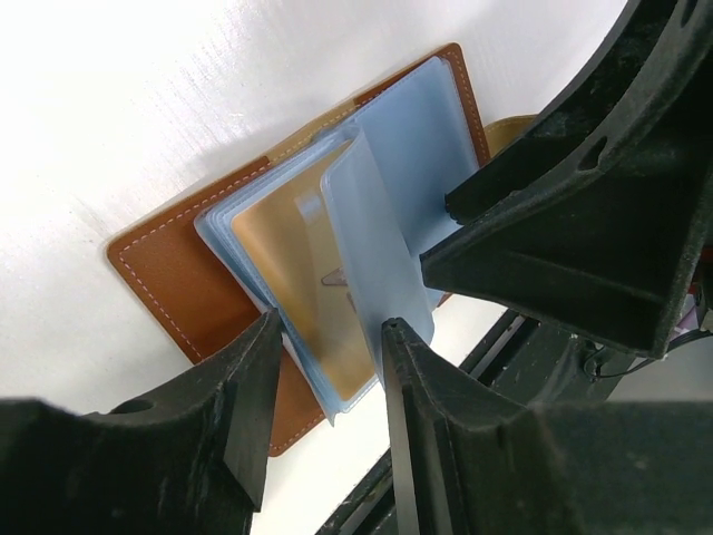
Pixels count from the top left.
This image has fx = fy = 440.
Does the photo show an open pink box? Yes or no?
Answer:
No.
Give the pixel coordinates of a gold card.
Answer:
(295, 268)
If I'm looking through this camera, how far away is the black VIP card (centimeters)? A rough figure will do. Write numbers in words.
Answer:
Not in view.
